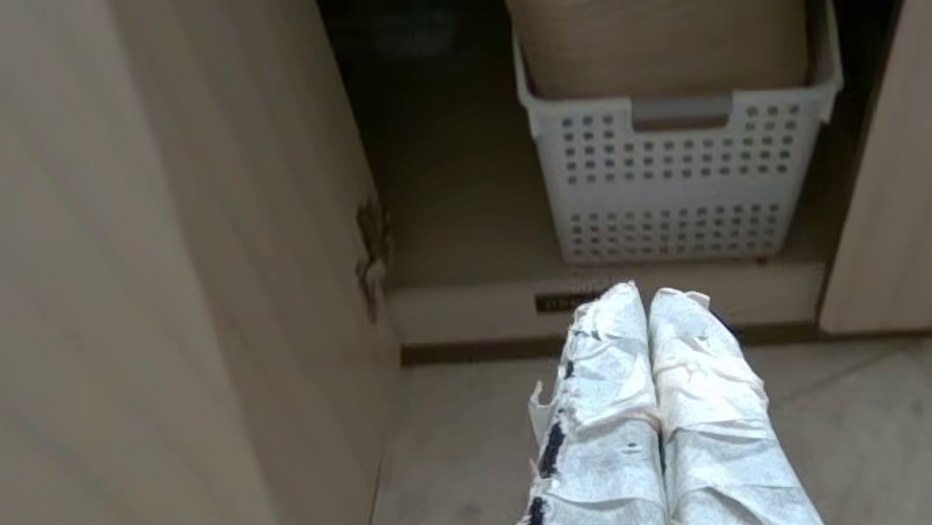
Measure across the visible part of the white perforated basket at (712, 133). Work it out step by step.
Actual span: about 24.5 cm
Opposite edges: (544, 180), (835, 100)
Span in pixels = sqrt((835 - 544)^2 + (180 - 100)^2) = 302 px
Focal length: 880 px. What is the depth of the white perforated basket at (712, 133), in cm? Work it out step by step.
Depth = focal length * actual span / span in pixels = 880 * 24.5 / 302 = 71.4 cm
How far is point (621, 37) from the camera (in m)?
0.661
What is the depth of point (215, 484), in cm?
48.8
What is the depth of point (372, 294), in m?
0.740
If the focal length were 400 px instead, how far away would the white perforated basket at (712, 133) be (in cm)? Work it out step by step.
Depth = focal length * actual span / span in pixels = 400 * 24.5 / 302 = 32.5 cm
